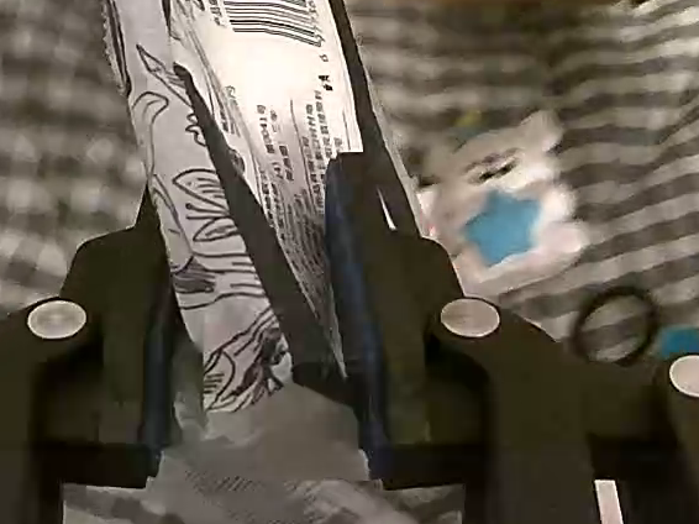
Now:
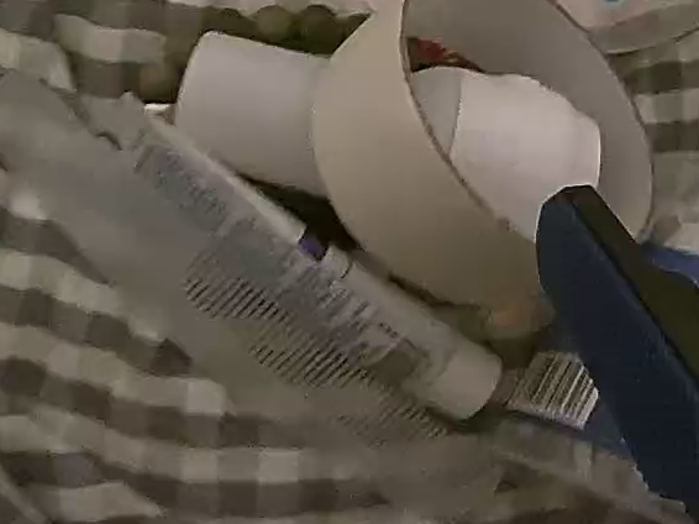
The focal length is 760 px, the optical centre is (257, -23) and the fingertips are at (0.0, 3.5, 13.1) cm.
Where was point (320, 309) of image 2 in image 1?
[283, 490]
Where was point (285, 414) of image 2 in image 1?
out of view
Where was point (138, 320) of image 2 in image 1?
[149, 500]
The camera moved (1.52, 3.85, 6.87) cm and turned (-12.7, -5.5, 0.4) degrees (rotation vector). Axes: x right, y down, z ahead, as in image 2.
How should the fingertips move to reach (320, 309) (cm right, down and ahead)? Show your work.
In image 1: (283, 490)
Lens distortion: too large to triangulate
Estimated depth ≈ 16.1 cm
Right of the camera ≈ 1.4 cm
Down from the camera ≈ 7.5 cm
Offset = (right, down, depth) - fingertips = (1.4, 7.5, 16.1) - (0.0, 3.5, 13.1) = (1.4, 4.0, 3.0) cm
Between the fingers? no
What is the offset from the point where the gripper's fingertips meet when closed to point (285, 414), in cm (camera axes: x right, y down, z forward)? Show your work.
In image 1: out of view, so can't triangulate
Estimated depth ≈ 15.9 cm
Right of the camera ≈ 0.7 cm
Down from the camera ≈ 10.4 cm
Offset = (right, down, depth) - fingertips = (0.7, 10.4, 15.9) - (0.0, 3.5, 13.1) = (0.7, 6.9, 2.8) cm
Between the fingers? no
